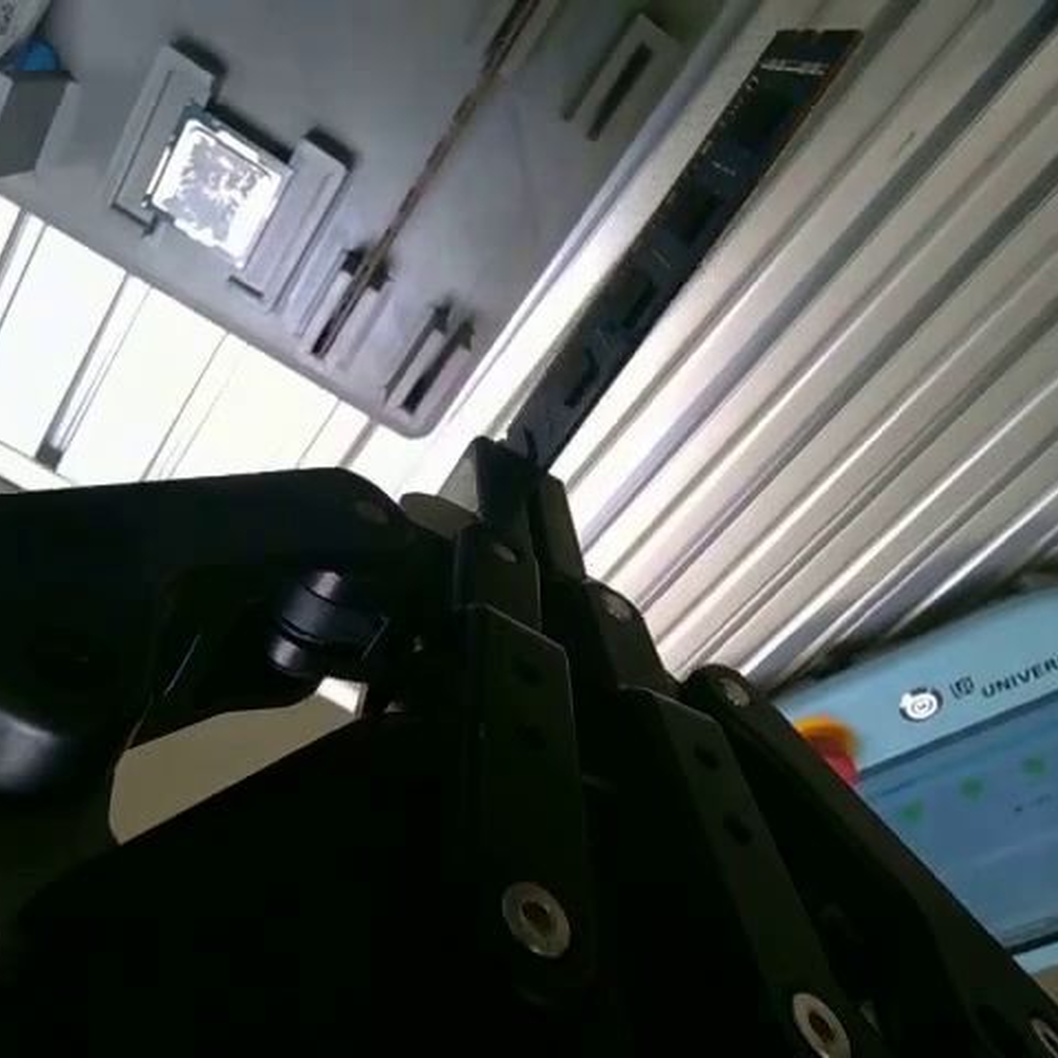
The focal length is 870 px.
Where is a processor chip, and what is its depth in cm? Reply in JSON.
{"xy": [219, 186], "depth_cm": 27.6}
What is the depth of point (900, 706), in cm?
35.5
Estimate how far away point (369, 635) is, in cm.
10.7
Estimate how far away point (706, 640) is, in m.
0.381
